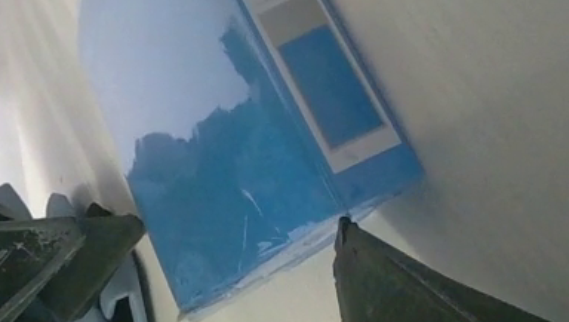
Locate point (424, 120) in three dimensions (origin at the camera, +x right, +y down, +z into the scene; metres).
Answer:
(0.028, -0.008, 0.140)

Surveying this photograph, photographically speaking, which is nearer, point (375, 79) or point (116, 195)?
point (375, 79)

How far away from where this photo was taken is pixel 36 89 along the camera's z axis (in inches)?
21.72

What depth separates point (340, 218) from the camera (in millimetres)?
153

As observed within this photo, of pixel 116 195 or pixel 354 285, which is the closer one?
pixel 354 285

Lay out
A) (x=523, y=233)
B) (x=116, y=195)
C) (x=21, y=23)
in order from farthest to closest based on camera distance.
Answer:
1. (x=21, y=23)
2. (x=116, y=195)
3. (x=523, y=233)

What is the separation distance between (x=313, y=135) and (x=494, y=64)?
0.043 m

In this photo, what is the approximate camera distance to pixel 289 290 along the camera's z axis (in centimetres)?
22.0

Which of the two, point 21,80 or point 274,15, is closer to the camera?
point 274,15

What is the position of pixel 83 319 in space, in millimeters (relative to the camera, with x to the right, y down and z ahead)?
(-132, 105, 404)

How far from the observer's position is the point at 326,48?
0.151m

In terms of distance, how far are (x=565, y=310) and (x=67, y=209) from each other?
0.445m

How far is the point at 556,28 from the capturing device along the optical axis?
0.109m

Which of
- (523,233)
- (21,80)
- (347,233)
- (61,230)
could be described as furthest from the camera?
(21,80)

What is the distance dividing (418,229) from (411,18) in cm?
4.7

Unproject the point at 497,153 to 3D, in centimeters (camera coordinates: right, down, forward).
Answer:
(3.8, -0.1, 12.6)

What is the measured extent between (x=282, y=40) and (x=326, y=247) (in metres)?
0.066

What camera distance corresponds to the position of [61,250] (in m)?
0.279

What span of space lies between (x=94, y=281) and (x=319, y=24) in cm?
25.6

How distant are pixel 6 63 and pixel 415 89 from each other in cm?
64.4

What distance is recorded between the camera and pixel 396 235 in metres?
0.159

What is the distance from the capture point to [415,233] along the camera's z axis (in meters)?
0.153

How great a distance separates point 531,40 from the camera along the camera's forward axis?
4.44 inches
